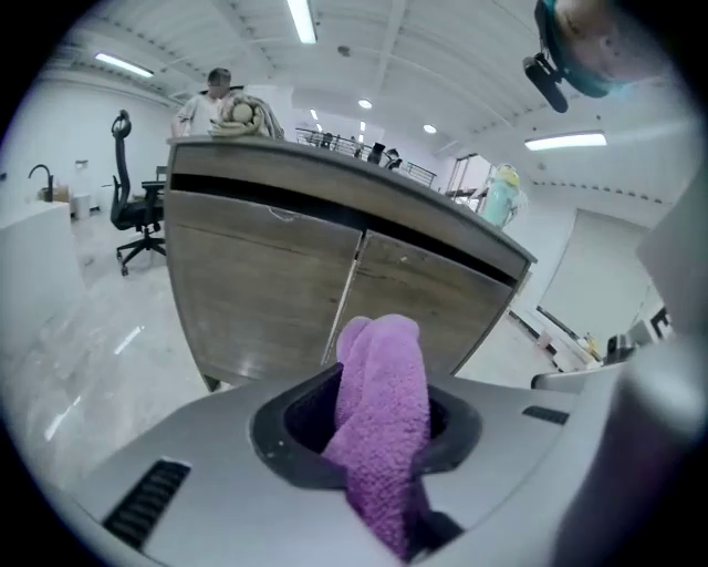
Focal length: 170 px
Prompt: The cabinet doors at (276, 292) or the spot at pixel (216, 358), which one's closer?
Response: cabinet doors at (276, 292)

Prompt: Is the spot at pixel (314, 357) more in the foreground than the spot at pixel (485, 230)? Return a boolean.
Response: false

Prompt: Tell me how far into the scene the spot at pixel (352, 174) sits, measured from the camera. Give it in metres. Number only.
Response: 0.209

